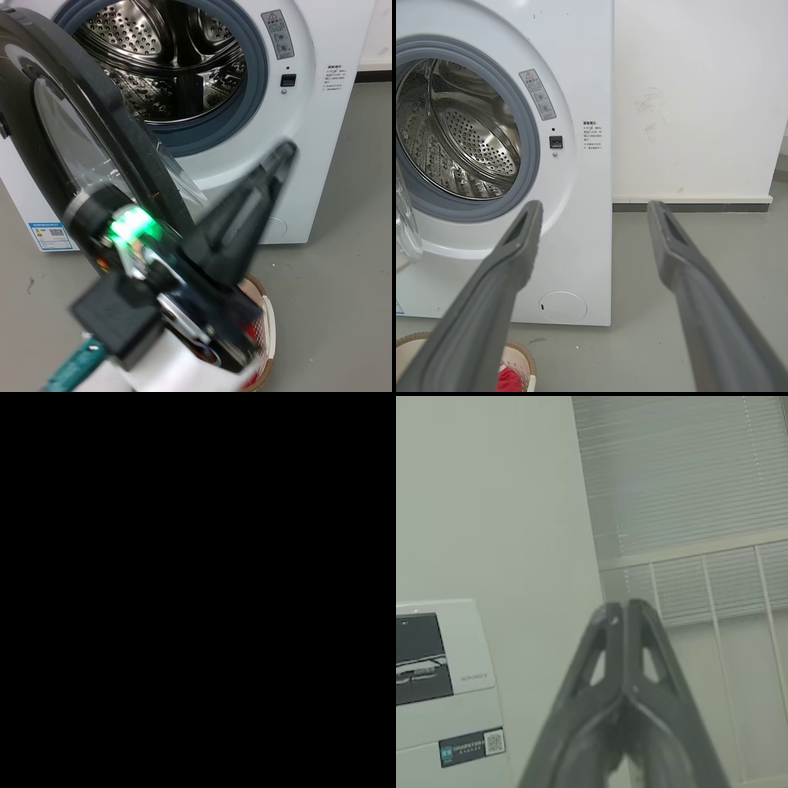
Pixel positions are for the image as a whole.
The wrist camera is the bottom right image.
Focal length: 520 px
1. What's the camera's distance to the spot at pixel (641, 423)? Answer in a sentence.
It's about 66.7 in away.
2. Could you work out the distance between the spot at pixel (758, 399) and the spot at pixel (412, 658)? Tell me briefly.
Best guess: 59.5 in.
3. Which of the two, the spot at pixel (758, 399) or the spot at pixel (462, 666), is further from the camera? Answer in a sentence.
I think the spot at pixel (758, 399).
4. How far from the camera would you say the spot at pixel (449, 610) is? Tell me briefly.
Roughly 20.5 in.
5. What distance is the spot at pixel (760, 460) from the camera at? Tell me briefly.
Somewhere near 64.0 in.
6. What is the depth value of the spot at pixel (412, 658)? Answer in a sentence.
The depth is 19.3 in.
